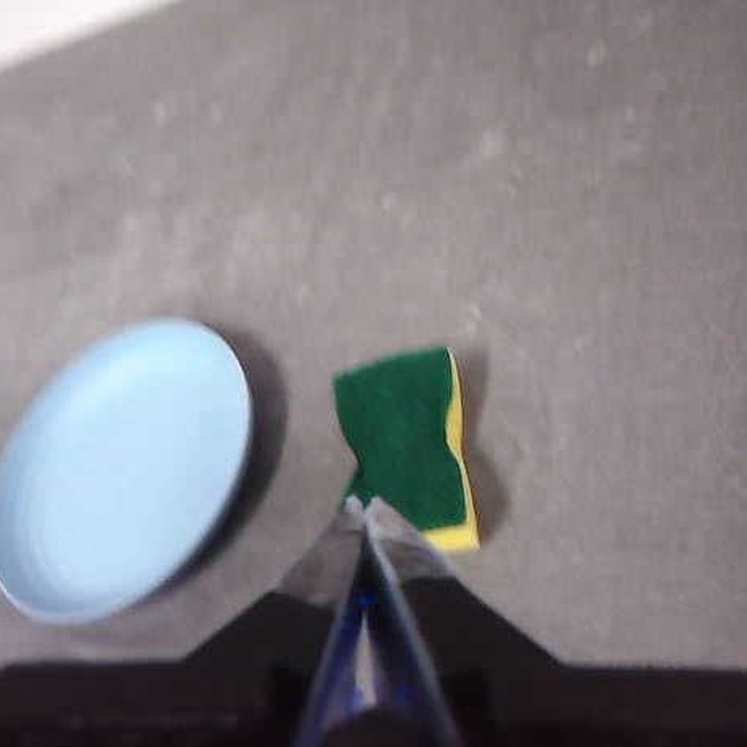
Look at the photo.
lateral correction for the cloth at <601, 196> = right
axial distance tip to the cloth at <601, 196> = 307 mm
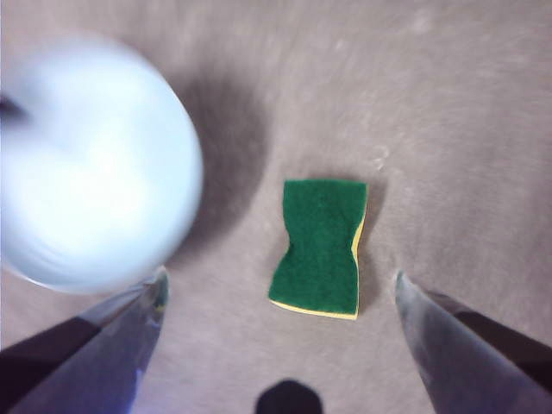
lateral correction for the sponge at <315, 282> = right
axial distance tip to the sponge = 128 mm
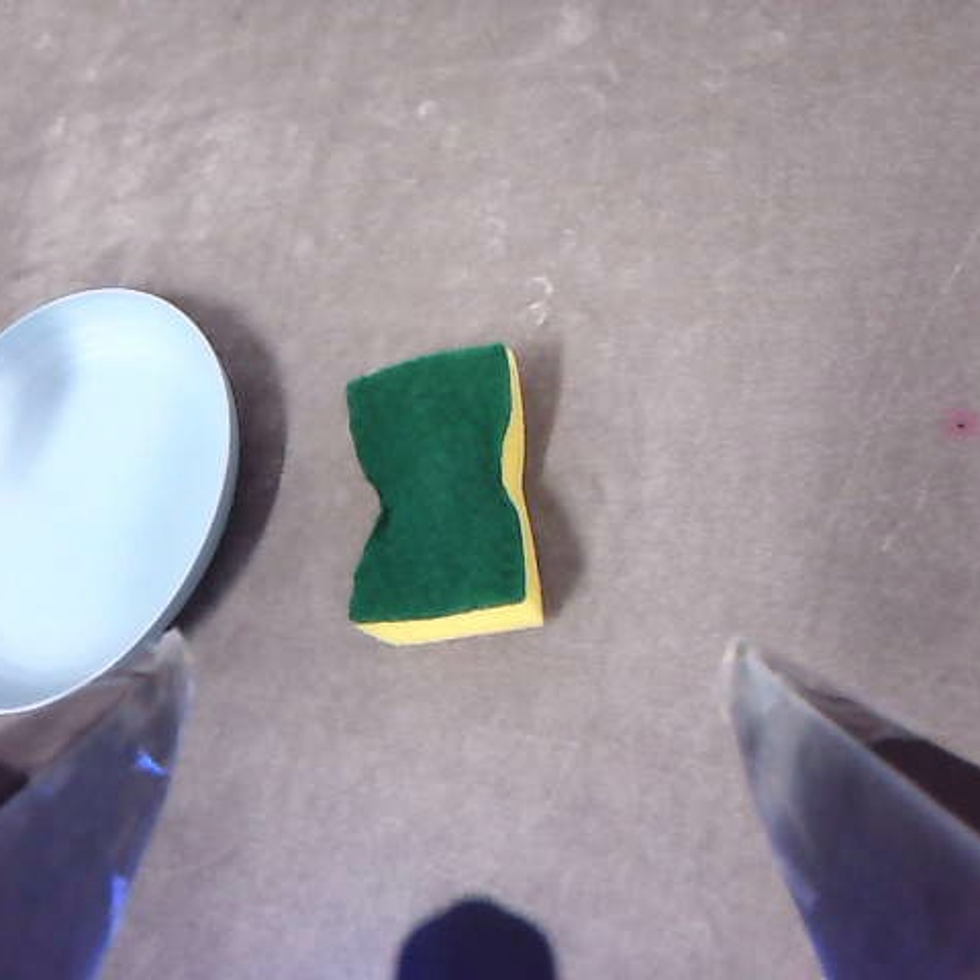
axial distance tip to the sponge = 169 mm
